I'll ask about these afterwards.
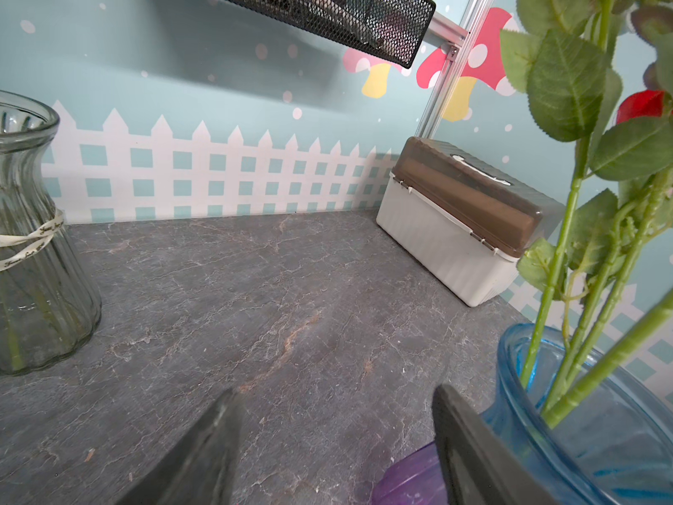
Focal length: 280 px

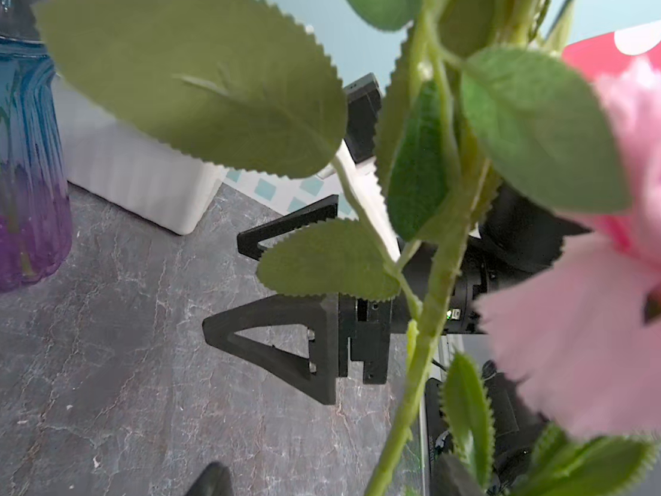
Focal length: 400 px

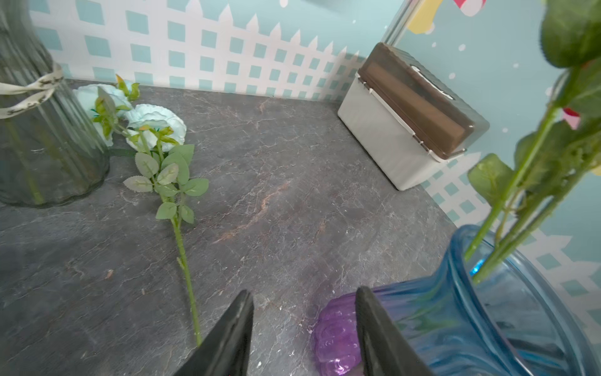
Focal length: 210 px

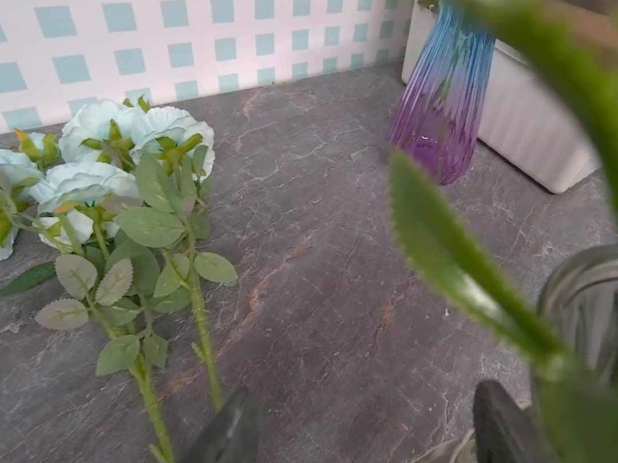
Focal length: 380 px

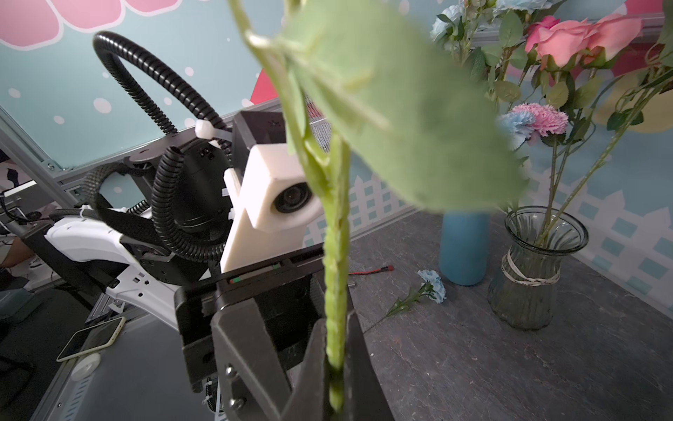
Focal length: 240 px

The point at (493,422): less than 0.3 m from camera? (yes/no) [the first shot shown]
Yes
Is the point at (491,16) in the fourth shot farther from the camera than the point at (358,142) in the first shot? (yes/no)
No
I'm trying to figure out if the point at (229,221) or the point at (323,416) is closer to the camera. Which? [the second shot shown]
The point at (323,416)
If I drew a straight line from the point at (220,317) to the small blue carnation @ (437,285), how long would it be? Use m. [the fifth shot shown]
0.512 m
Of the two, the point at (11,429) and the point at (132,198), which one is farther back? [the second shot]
The point at (132,198)
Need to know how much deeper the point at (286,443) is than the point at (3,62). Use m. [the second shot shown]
0.153 m
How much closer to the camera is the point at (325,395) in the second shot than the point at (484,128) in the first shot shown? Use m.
0.466 m
